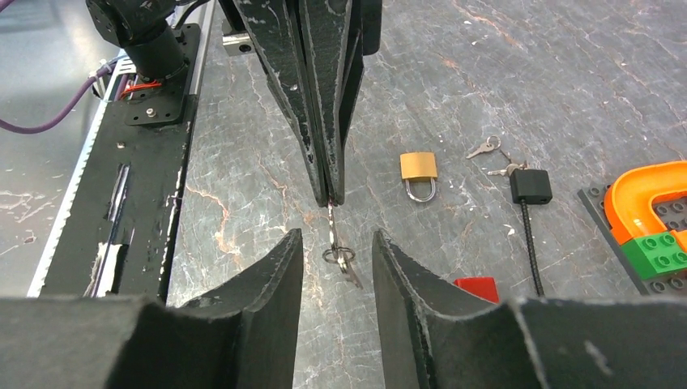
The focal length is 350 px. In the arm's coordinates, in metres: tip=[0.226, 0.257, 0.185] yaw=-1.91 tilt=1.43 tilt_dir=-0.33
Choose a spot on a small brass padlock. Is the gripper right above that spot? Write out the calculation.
Small brass padlock: at (418, 162)
Spot straight below the gripper: (347, 322)
Offset right in the picture ≈ 0.074 m
Offset up in the picture ≈ 0.157 m
Picture right, in the arm's axes = (cos(yaw), sin(yaw)) = (cos(-1.91), sin(-1.91)) = (-0.333, -0.943)
Picture up, in the arm's axes = (-sin(yaw), cos(yaw)) = (0.943, -0.333)
Move = offset right × picture right + offset up × picture up = 0.074 × (-0.333, -0.943) + 0.157 × (0.943, -0.333) = (0.123, -0.122) m
New position = tip + move = (0.226, 0.257) + (0.123, -0.122) = (0.349, 0.135) m
Distance to move = √(0.123² + (-0.122)²) = 0.173 m
Lined up (within 0.02 m)? 0.173 ≥ 0.02, so no
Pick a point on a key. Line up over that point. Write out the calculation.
Key: at (488, 146)
Spot straight below the gripper: (347, 322)
Offset right in the picture ≈ 0.156 m
Offset up in the picture ≈ 0.185 m
Picture right, in the arm's axes = (cos(yaw), sin(yaw)) = (cos(-1.91), sin(-1.91)) = (-0.333, -0.943)
Picture up, in the arm's axes = (-sin(yaw), cos(yaw)) = (0.943, -0.333)
Move = offset right × picture right + offset up × picture up = 0.156 × (-0.333, -0.943) + 0.185 × (0.943, -0.333) = (0.123, -0.209) m
New position = tip + move = (0.226, 0.257) + (0.123, -0.209) = (0.349, 0.048) m
Distance to move = √(0.123² + (-0.209)²) = 0.243 m
Lined up to begin with (within 0.02 m)? 0.243 ≥ 0.02, so no
